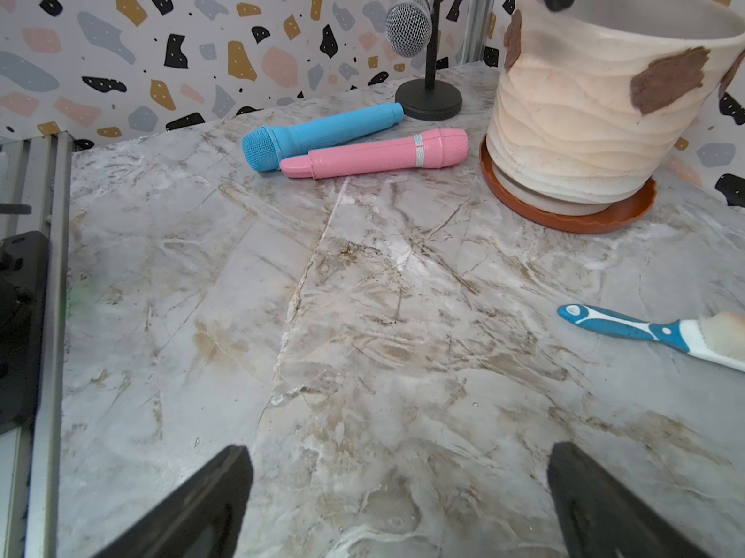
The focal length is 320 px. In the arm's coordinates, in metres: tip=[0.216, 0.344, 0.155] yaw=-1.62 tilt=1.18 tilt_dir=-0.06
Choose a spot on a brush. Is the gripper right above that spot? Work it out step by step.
Brush: pixel (688, 341)
Where the gripper would land: (394, 520)
Error right in the image ≈ 0.245 m
Error up in the image ≈ 0.116 m
Image right, in the arm's axes = (cos(yaw), sin(yaw)) = (cos(-1.62), sin(-1.62)) = (-0.049, -0.999)
Image up, in the arm's axes = (-sin(yaw), cos(yaw)) = (0.999, -0.049)
Move = error right · image right + error up · image up = 0.245 · (-0.049, -0.999) + 0.116 · (0.999, -0.049) = (0.104, -0.250) m
New position = tip + move = (0.216, 0.344) + (0.104, -0.250) = (0.320, 0.094) m
Length of the move = √(0.104² + (-0.250)²) = 0.271 m
Lined up (within 0.02 m)? 0.271 ≥ 0.02, so no
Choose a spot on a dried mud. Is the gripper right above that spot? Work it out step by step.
Dried mud: pixel (666, 79)
Where the gripper would land: (394, 520)
Error right in the image ≈ 0.204 m
Error up in the image ≈ 0.250 m
Image right, in the arm's axes = (cos(yaw), sin(yaw)) = (cos(-1.62), sin(-1.62)) = (-0.049, -0.999)
Image up, in the arm's axes = (-sin(yaw), cos(yaw)) = (0.999, -0.049)
Move = error right · image right + error up · image up = 0.204 · (-0.049, -0.999) + 0.250 · (0.999, -0.049) = (0.240, -0.216) m
New position = tip + move = (0.216, 0.344) + (0.240, -0.216) = (0.456, 0.128) m
Length of the move = √(0.240² + (-0.216)²) = 0.323 m
Lined up (within 0.02 m)? 0.323 ≥ 0.02, so no
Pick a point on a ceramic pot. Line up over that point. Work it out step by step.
Ceramic pot: pixel (590, 135)
Where the gripper would land: (394, 520)
Error right in the image ≈ 0.173 m
Error up in the image ≈ 0.263 m
Image right, in the arm's axes = (cos(yaw), sin(yaw)) = (cos(-1.62), sin(-1.62)) = (-0.049, -0.999)
Image up, in the arm's axes = (-sin(yaw), cos(yaw)) = (0.999, -0.049)
Move = error right · image right + error up · image up = 0.173 · (-0.049, -0.999) + 0.263 · (0.999, -0.049) = (0.254, -0.186) m
New position = tip + move = (0.216, 0.344) + (0.254, -0.186) = (0.470, 0.158) m
Length of the move = √(0.254² + (-0.186)²) = 0.315 m
Lined up to begin with (within 0.02 m)? 0.315 ≥ 0.02, so no
